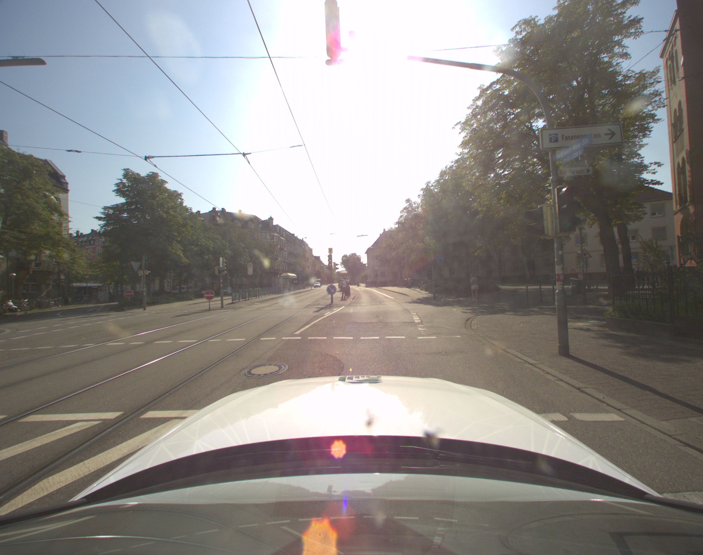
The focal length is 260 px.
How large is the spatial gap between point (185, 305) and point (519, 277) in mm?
47083

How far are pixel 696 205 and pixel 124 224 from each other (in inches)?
1483

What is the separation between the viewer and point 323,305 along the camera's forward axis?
16.6m

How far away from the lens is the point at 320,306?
53.8 ft

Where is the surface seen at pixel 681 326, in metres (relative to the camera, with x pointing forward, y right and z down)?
(5.07, 6.25, 0.97)

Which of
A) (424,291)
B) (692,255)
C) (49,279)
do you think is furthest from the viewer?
(49,279)

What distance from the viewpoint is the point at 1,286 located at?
28.3 m

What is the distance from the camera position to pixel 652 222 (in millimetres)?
34417

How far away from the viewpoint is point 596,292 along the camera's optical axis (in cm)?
1744

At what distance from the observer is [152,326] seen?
1067 cm

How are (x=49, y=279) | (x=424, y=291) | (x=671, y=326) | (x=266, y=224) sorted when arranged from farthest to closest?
(x=266, y=224) > (x=49, y=279) > (x=424, y=291) > (x=671, y=326)

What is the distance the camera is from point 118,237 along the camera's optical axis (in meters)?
25.1

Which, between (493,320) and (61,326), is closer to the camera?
(493,320)

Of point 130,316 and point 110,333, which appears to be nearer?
point 110,333

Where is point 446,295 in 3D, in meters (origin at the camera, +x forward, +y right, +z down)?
(21.66, 7.40, 1.61)

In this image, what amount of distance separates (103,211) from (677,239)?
126 feet

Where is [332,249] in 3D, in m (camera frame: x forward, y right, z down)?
(18.19, -1.65, -1.80)

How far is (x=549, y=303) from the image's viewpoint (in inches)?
503

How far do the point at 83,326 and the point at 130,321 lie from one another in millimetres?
1620

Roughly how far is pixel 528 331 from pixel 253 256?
48.5m

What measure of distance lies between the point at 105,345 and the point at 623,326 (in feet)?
43.0

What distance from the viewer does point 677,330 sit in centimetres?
509

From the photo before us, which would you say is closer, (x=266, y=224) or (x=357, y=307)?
(x=357, y=307)
